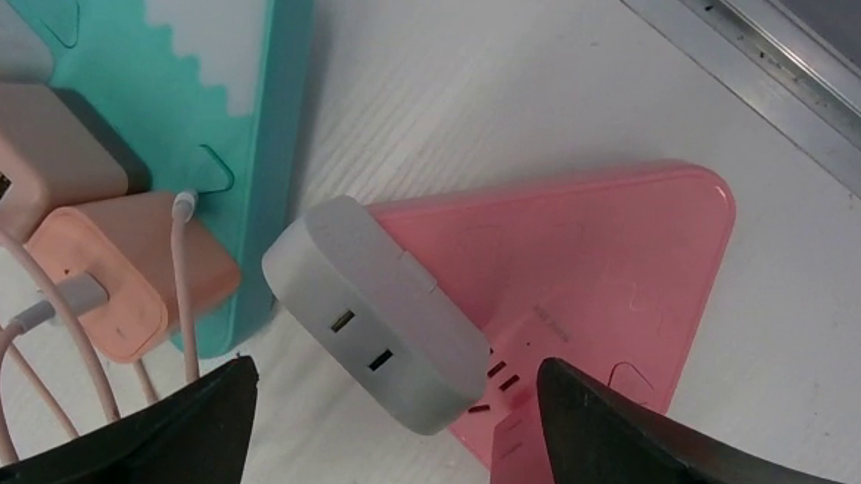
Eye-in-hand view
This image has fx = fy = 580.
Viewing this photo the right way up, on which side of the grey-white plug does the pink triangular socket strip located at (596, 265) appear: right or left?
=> right
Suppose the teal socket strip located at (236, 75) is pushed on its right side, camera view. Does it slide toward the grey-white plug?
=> no
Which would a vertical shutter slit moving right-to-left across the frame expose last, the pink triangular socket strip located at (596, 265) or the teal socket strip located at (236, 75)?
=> the teal socket strip
